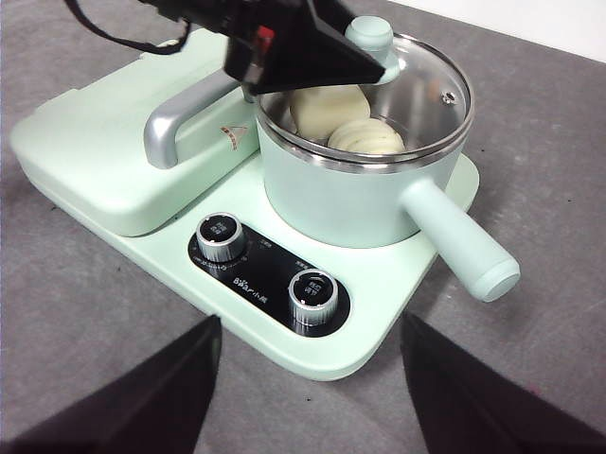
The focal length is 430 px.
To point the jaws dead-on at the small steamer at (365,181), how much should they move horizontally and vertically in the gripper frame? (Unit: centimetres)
right 3.4 centimeters / up 0.0 centimeters

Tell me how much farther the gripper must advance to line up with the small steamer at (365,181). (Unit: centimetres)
15.8 centimeters

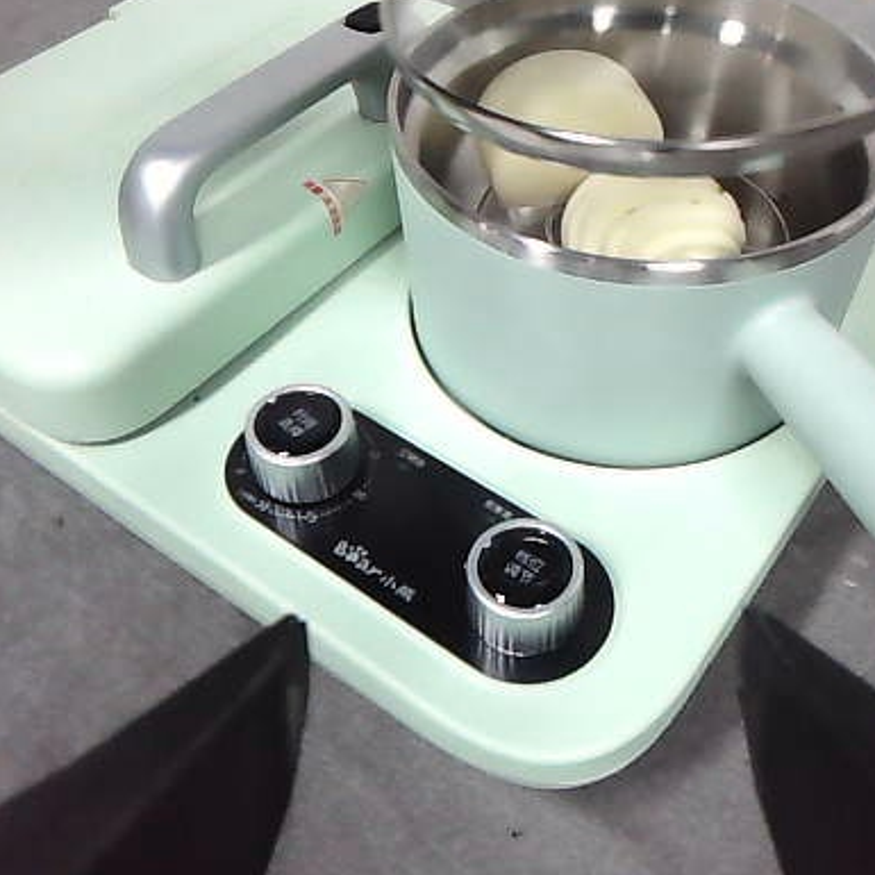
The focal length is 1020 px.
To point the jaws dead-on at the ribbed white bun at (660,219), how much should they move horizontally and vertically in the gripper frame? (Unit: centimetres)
right 4.0 centimeters / up 1.2 centimeters

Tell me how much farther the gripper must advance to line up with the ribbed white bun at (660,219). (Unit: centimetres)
20.0 centimeters

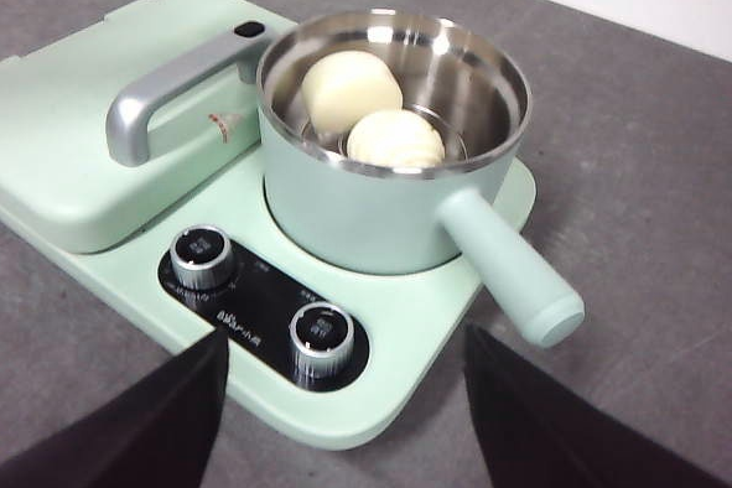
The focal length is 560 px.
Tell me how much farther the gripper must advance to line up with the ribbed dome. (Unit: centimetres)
20.0 centimeters

